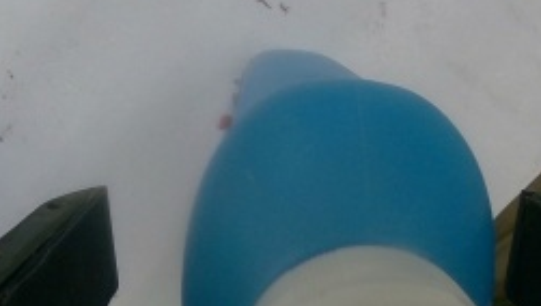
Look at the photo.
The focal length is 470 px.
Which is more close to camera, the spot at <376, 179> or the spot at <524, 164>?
the spot at <376, 179>
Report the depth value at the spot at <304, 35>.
21.6 cm
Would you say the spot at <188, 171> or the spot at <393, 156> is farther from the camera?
the spot at <188, 171>
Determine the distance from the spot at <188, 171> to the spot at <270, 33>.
7.6 cm
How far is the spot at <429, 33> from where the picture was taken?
21.4 cm
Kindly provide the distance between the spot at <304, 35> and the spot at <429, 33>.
5.6 cm
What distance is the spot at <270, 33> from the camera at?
21.6 cm
